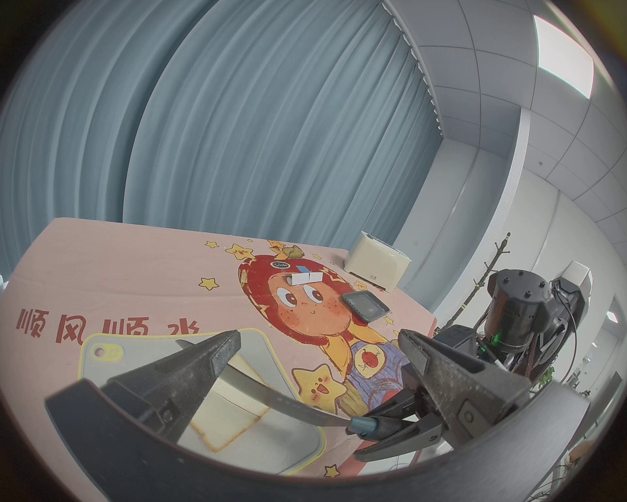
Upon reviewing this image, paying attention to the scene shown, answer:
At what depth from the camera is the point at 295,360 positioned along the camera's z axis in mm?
230

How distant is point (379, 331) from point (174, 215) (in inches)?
41.43

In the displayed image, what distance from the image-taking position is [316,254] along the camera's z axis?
2.256 feet

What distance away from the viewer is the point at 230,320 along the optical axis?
0.243 metres

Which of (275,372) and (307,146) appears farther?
(307,146)

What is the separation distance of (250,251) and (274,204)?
706 mm

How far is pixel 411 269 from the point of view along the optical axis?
253.0cm

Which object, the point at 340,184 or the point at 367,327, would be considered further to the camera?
the point at 340,184

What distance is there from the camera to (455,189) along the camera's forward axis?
2.089 m

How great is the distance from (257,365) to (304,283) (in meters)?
0.262

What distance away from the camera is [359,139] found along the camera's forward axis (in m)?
1.222

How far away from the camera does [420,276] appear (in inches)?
95.65

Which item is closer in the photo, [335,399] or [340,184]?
[335,399]

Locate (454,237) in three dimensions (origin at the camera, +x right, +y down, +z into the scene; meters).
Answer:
(2.134, -0.185, 2.107)

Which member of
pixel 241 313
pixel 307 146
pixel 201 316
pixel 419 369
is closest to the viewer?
pixel 419 369

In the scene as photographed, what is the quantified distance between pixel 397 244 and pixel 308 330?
282.2 centimetres

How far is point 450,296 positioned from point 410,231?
1.442 m

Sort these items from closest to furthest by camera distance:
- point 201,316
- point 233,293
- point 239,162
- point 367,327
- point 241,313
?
point 201,316, point 241,313, point 233,293, point 367,327, point 239,162

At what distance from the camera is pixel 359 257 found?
633 mm

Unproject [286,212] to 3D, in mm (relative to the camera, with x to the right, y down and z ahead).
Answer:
(-189, -275, 1219)

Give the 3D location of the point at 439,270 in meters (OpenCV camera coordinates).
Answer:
(1.938, 0.309, 2.241)

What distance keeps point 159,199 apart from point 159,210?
0.183 feet

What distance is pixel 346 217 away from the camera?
5.359 ft
